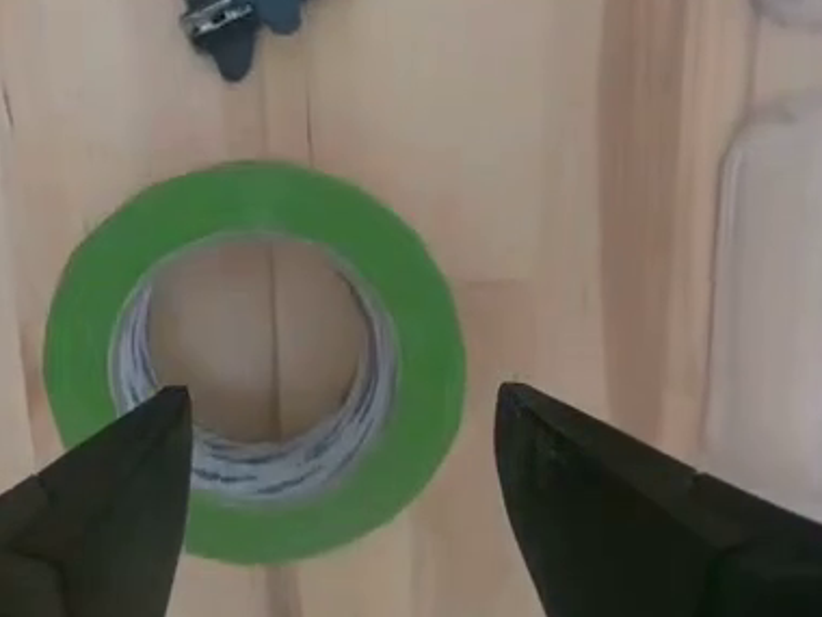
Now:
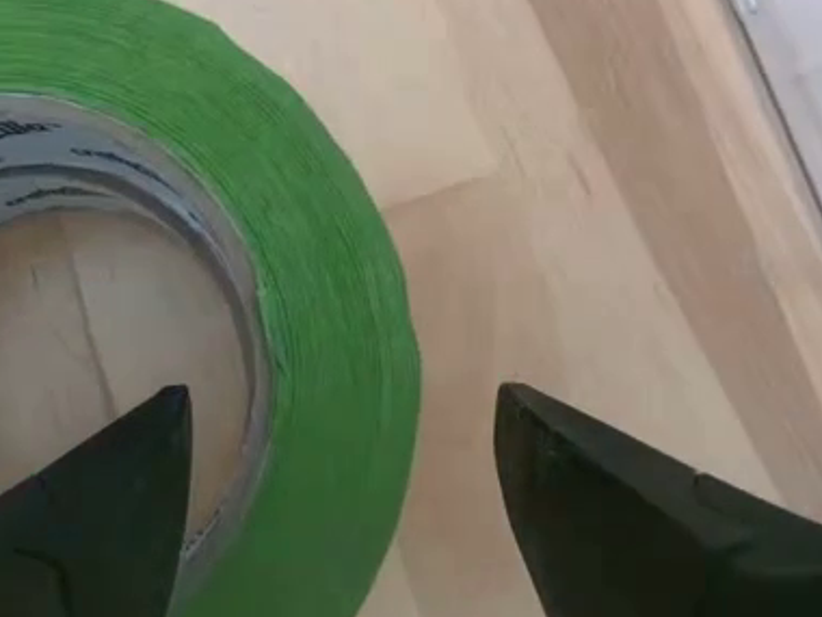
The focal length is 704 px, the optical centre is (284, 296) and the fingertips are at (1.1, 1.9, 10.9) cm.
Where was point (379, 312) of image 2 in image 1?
[450, 374]
